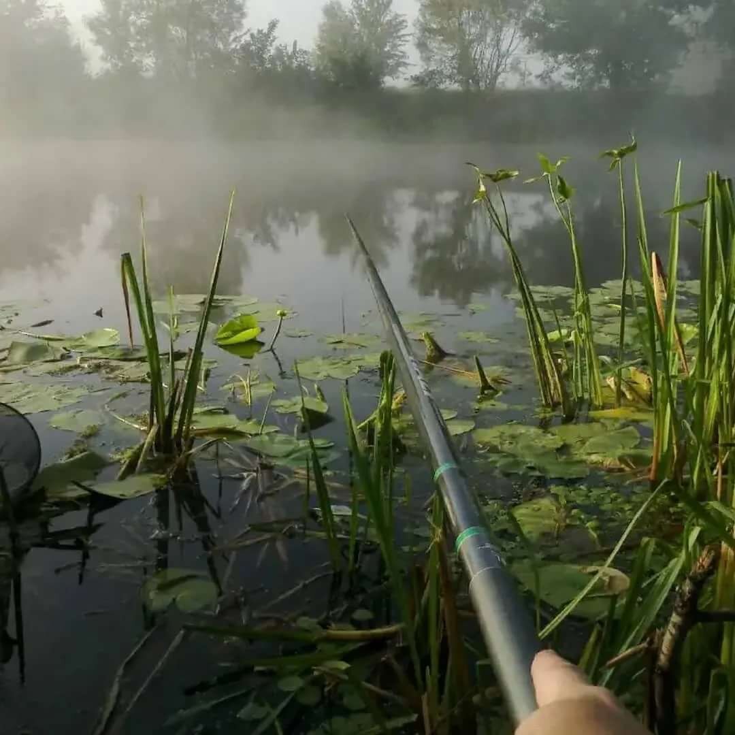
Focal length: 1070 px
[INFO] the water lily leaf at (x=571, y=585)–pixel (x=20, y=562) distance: 1.0 metres.
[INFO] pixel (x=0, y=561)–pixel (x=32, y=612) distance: 0.2 metres.
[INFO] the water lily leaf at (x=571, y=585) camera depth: 1.8 metres.
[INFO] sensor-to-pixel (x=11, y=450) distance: 2.2 metres.
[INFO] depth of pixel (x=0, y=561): 2.0 metres.
